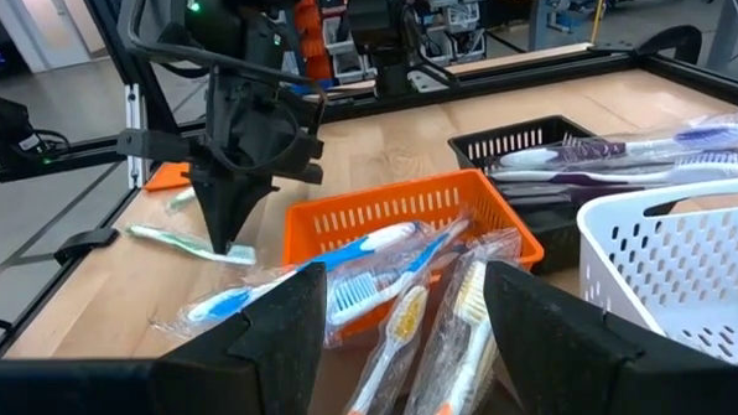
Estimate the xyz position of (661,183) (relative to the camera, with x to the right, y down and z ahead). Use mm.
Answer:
(177, -14, 241)

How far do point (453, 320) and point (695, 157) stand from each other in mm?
179

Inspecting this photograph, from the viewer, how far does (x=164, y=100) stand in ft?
1.923

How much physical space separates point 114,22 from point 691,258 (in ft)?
2.107

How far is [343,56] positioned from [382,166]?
183.8 cm

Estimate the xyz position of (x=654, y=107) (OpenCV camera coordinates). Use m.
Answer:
(0.343, -0.121, 0.480)

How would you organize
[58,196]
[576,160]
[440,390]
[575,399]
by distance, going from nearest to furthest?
[575,399], [440,390], [576,160], [58,196]

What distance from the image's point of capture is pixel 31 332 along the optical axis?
31.8 cm

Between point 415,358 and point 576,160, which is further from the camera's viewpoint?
point 576,160

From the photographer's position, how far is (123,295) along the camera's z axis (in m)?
0.340

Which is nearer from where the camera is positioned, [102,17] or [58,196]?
[102,17]

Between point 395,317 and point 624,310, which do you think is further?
point 395,317

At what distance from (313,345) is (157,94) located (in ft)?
1.977

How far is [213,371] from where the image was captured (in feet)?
0.147

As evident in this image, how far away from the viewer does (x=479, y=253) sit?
0.619 feet

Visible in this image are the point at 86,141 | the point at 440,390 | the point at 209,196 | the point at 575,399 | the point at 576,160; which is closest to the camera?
the point at 575,399

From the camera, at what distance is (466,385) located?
0.160 meters

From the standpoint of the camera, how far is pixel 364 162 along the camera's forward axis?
1.572 feet

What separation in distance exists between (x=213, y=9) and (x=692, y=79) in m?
0.564

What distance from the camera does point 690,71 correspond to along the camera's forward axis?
50.5 centimetres

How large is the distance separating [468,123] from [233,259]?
0.345 m

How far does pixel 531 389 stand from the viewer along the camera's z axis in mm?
82

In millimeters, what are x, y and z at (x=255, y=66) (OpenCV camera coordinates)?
(-92, -114, 321)
